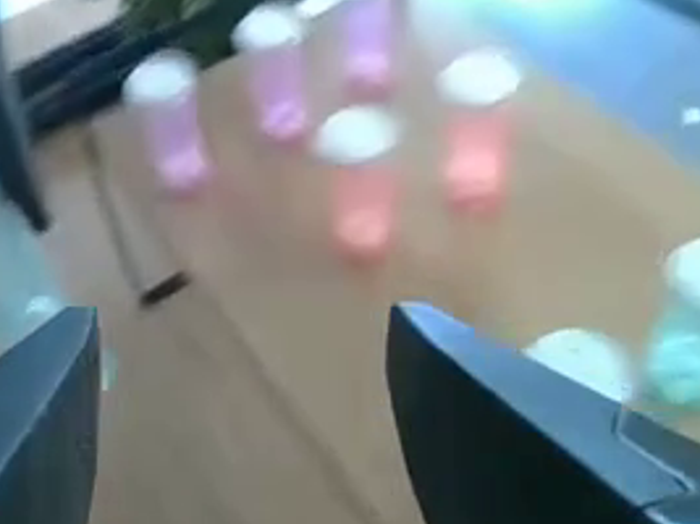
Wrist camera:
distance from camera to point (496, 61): 0.339 metres
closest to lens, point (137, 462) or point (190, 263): point (190, 263)
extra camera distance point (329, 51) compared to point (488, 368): 0.355 metres
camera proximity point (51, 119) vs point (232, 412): point (232, 412)
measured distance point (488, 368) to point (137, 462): 0.401 metres
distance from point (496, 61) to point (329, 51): 0.130 metres
